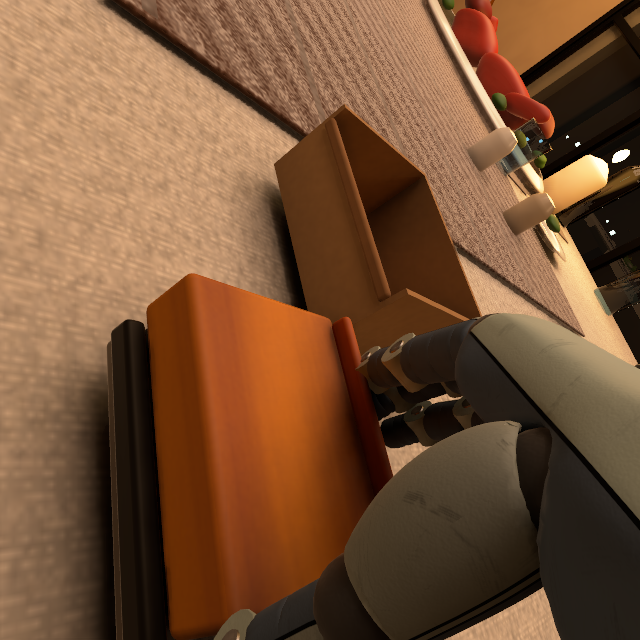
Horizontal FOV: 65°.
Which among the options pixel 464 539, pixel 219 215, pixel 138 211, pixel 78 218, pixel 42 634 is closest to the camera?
pixel 464 539

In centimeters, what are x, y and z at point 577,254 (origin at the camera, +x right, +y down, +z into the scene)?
(88.2, -22.4, 172.8)

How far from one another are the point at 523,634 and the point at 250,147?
13.33 inches

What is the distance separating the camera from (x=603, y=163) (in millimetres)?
1495

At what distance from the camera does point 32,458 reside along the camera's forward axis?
140 millimetres

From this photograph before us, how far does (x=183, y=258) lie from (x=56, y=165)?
0.195 feet

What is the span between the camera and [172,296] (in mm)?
144

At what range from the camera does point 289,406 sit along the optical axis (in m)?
0.15

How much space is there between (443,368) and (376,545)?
6.2 cm

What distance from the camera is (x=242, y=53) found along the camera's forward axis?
34.7cm

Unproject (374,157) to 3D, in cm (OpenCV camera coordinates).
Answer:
(3.3, -10.0, 31.0)

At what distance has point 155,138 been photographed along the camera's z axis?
245 mm

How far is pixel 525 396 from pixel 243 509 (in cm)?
7.0

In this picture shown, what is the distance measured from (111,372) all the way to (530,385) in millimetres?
119

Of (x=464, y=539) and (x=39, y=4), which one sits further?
(x=39, y=4)

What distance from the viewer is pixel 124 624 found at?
0.387ft

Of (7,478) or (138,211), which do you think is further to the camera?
(138,211)

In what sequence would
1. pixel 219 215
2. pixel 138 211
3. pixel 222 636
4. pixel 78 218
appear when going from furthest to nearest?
pixel 219 215
pixel 138 211
pixel 78 218
pixel 222 636

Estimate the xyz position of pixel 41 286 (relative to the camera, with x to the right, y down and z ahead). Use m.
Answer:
(-0.091, -0.011, 0.165)

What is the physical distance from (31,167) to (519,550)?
0.638ft

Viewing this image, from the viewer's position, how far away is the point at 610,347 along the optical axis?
126.5 cm

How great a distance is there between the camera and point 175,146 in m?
0.26

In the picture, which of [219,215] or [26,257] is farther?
[219,215]
